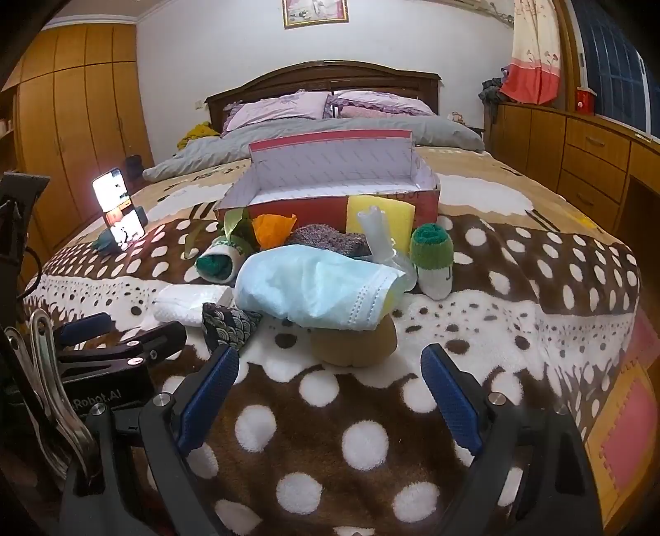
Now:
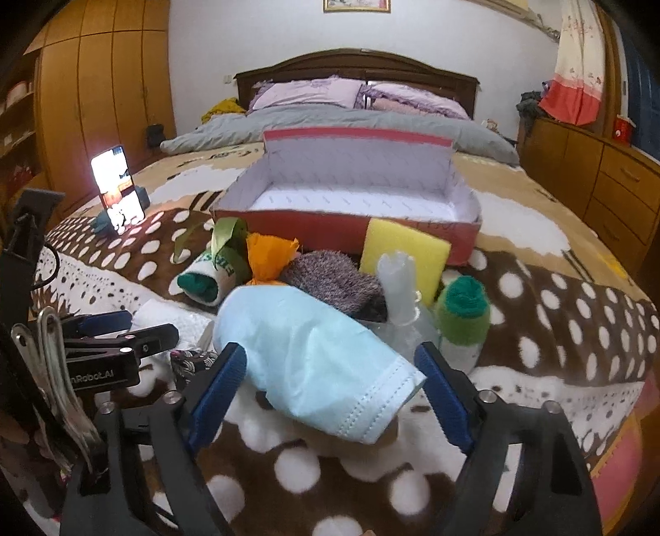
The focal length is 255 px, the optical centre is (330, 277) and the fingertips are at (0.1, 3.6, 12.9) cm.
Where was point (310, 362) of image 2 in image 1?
[320, 282]
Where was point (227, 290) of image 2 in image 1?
[240, 262]
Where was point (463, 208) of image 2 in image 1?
[426, 185]
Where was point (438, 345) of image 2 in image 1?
[417, 276]
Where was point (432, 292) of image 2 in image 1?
[405, 242]
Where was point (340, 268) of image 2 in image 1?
[330, 234]
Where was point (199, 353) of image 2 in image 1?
[225, 307]
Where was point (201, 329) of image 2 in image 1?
[220, 294]
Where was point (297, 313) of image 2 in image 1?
[305, 254]
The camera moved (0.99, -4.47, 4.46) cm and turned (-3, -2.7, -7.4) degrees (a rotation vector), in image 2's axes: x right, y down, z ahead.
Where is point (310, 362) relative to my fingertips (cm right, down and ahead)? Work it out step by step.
In image 1: (320, 282)
Lens distortion: small
With the camera's turn undone = (320, 282) rotated by (3, 2.7, 7.4) degrees = (332, 268)
Disparity in y = 268 - 362 = -94 px
Pixels from centre = 268 - 277 = -9 px
Depth = (focal length · move down - pixels from centre · move ahead) / disparity = (255 · (-4.47) - (-9) · 4.46) / (-94) = (-1139.85 - (-40.14)) / (-94) = -1099.71 / (-94) = 11.7 cm
Right of the camera ≈ -1.0 cm
Down from the camera ≈ 4.1 cm
Offset = (right, down, depth) - fingertips = (-1.0, 4.1, 11.7) - (0.1, 3.6, 12.9) = (-1.1, 0.5, -1.2) cm
Between the fingers? yes
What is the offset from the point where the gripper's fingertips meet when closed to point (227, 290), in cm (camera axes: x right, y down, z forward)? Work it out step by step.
In image 1: (240, 262)
Lens distortion: small
With the camera's turn undone = (240, 262) rotated by (3, 2.7, 7.4) degrees = (256, 238)
Disparity in y = 238 - 290 = -52 px
Pixels from centre = 238 - 277 = -39 px
Depth = (focal length · move down - pixels from centre · move ahead) / disparity = (255 · (-4.47) - (-39) · 4.46) / (-52) = (-1139.85 - (-173.94)) / (-52) = -965.91 / (-52) = 18.6 cm
Right of the camera ≈ -8.0 cm
Down from the camera ≈ 1.0 cm
Offset = (right, down, depth) - fingertips = (-8.0, 1.0, 18.6) - (0.1, 3.6, 12.9) = (-8.1, -2.6, 5.7) cm
Between the fingers? no
